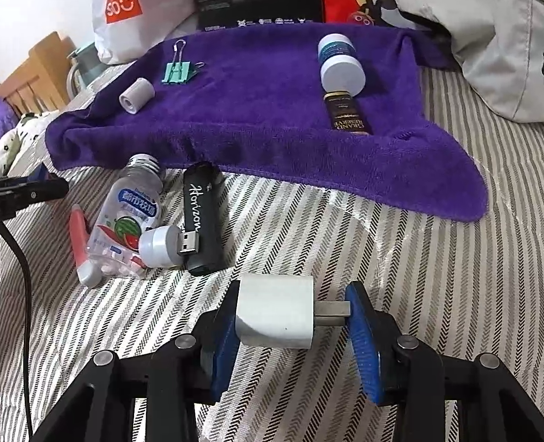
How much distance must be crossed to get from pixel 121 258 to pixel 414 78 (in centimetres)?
23.1

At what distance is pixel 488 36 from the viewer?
5.87 inches

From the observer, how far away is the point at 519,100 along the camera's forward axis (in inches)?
6.09

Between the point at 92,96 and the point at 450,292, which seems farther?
the point at 92,96

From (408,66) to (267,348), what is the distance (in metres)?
0.229

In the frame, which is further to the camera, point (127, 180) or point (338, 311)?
point (127, 180)

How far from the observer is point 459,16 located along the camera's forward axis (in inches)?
5.95

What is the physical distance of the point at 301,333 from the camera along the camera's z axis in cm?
9.4

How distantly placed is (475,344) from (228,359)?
0.115 m

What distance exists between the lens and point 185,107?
25.2 cm

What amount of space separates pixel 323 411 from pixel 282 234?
9.6 cm

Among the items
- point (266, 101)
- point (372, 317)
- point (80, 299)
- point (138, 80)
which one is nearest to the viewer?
point (372, 317)

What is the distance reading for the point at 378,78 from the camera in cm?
22.5

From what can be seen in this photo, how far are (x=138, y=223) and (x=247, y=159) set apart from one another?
0.258 feet

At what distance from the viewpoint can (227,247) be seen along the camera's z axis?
160mm

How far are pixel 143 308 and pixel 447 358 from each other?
5.94 inches

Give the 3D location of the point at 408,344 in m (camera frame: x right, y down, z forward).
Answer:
(0.040, 0.037, 0.070)

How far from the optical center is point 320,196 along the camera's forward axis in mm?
166

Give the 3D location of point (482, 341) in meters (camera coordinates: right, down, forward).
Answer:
(0.102, 0.061, 0.101)

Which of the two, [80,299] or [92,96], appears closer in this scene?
[80,299]

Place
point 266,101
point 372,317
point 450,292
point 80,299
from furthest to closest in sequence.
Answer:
point 266,101 → point 80,299 → point 450,292 → point 372,317

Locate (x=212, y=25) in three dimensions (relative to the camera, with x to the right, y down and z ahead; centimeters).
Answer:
(-10.7, -31.9, 37.7)

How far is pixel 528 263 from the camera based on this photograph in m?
0.113
